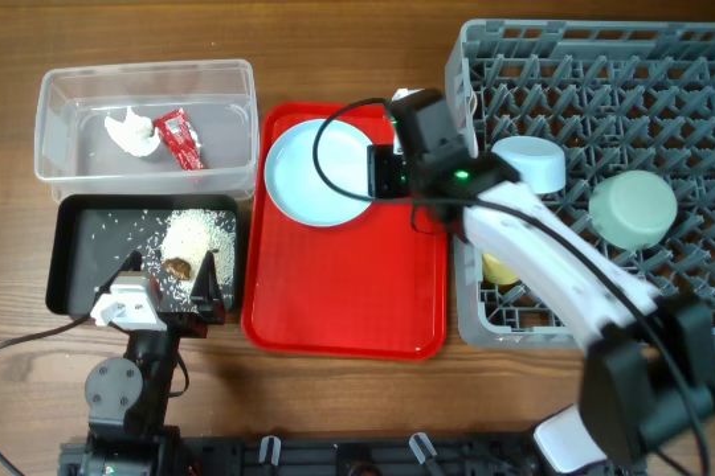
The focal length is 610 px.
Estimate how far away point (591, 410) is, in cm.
47.2
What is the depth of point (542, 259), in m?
0.497
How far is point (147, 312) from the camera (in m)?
0.694
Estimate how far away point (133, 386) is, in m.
0.589
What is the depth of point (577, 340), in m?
0.481
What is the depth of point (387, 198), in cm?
75.5
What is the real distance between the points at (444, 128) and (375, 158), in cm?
13.4
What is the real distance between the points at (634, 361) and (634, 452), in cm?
7.4
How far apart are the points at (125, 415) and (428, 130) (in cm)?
40.9
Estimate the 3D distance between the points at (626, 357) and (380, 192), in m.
0.387
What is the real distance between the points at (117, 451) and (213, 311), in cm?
17.8
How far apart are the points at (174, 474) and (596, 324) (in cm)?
50.7
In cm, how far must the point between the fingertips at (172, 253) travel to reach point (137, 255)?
4.8
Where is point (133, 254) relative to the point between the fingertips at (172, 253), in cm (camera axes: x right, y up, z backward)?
-4.9, -0.2, 0.3
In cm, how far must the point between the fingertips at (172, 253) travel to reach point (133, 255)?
4.9
